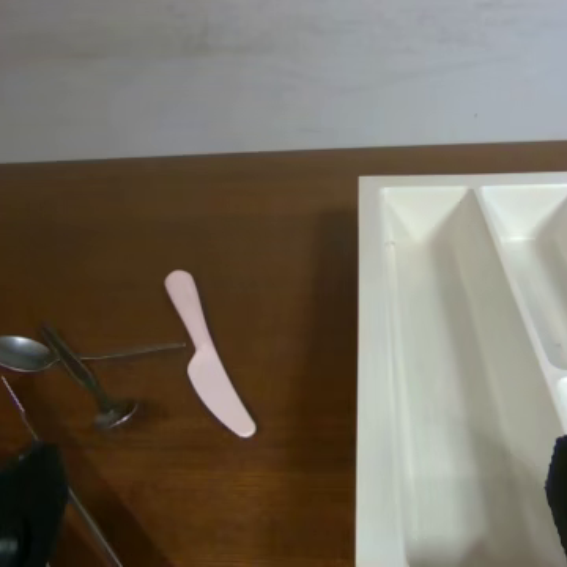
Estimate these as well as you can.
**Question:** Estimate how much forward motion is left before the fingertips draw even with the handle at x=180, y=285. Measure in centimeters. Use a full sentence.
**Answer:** The forward offset of the handle at x=180, y=285 from the gripper's fingertips along the gripper's pointing direction is 29 centimeters.

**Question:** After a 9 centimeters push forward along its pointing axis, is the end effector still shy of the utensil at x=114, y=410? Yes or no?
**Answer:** Yes

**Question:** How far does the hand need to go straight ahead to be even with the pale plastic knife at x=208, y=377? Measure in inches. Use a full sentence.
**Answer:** Measured along the approach axis, the fingertips are short of the pale plastic knife at x=208, y=377 by 8 inches.

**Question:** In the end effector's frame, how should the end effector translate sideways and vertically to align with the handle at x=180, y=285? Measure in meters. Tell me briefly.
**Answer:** Move 0.10 meters to the left and 0.11 meters down.

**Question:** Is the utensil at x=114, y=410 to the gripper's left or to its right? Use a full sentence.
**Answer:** In this image, the utensil at x=114, y=410 sits on the gripper's left.

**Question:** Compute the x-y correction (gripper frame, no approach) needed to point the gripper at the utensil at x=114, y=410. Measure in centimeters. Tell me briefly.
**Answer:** Go 12 centimeters to the left and 13 centimeters down.

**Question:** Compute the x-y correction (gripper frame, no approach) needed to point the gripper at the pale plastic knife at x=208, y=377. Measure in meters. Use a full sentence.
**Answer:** The gripper should go 0.06 meters to the left and 0.12 meters down.

